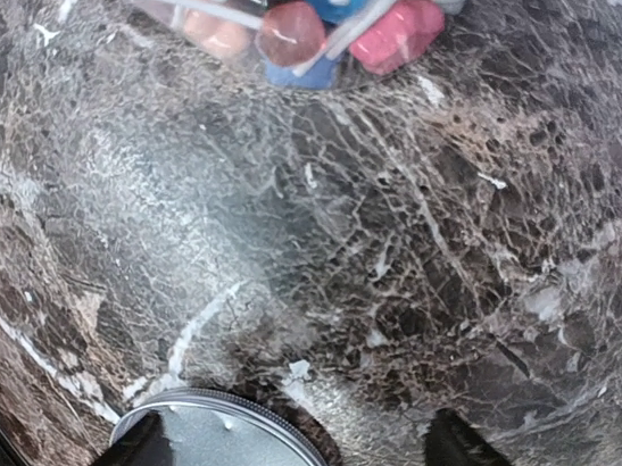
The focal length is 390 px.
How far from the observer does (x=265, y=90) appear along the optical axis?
4.09 inches

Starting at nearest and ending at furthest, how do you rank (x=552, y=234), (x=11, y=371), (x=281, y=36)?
(x=281, y=36) → (x=552, y=234) → (x=11, y=371)

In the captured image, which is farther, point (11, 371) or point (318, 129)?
point (11, 371)

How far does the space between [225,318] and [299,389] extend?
0.03m

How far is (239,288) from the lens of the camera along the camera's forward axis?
4.44 inches

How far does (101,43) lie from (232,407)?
0.427 feet

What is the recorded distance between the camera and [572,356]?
0.10 m

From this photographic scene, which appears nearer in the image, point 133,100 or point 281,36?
point 281,36

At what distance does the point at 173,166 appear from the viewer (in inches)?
4.38

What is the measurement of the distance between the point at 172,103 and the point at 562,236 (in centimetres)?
12.1

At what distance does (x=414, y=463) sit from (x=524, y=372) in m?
0.05

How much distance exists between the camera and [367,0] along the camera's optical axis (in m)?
0.07

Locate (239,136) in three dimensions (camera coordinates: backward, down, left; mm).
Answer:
(-107, -27, 20)

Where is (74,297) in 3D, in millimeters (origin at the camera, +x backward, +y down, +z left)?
(-125, 24, 87)

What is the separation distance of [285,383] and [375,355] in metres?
0.03

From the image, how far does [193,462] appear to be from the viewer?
126 millimetres

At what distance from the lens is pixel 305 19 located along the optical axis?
0.232 feet

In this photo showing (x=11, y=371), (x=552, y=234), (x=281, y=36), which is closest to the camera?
(x=281, y=36)

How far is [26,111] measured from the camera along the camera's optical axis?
0.391 feet

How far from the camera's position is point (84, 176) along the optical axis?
0.12 meters

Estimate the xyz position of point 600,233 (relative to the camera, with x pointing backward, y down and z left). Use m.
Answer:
(-0.093, 0.000, -0.085)

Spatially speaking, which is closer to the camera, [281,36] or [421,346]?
[281,36]

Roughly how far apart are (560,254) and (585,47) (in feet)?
0.20
